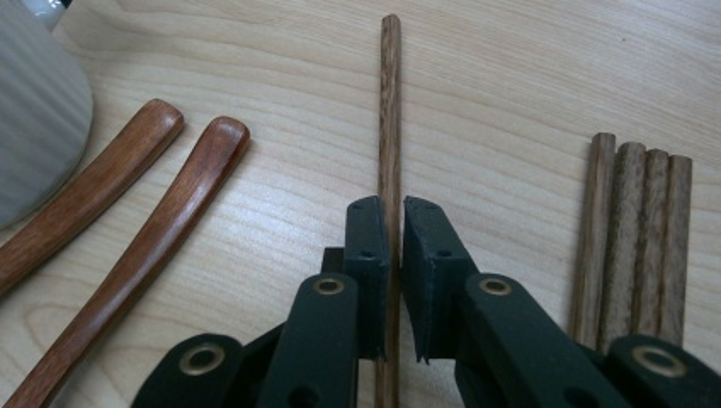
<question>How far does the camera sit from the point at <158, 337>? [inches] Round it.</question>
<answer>4 inches</answer>
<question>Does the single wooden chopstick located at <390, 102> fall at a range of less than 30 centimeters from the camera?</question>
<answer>yes</answer>
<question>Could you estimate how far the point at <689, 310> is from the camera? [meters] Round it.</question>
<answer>0.11 meters</answer>
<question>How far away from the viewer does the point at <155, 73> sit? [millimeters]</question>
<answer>146 millimeters</answer>
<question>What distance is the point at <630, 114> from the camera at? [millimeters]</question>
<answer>136 millimeters</answer>
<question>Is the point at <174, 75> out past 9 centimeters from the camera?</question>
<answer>yes</answer>
